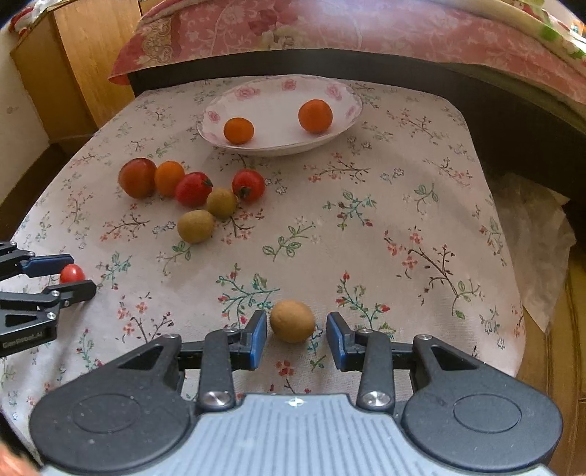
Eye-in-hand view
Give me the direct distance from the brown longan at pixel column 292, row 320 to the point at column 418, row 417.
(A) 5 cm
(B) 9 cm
(B)
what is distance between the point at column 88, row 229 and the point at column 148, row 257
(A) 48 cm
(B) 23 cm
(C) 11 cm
(C)
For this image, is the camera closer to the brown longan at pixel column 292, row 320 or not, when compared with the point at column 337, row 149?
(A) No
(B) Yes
(B)
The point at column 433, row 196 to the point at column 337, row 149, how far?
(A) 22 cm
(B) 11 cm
(B)
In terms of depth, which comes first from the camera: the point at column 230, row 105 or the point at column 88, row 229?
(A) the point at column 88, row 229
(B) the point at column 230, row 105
(A)
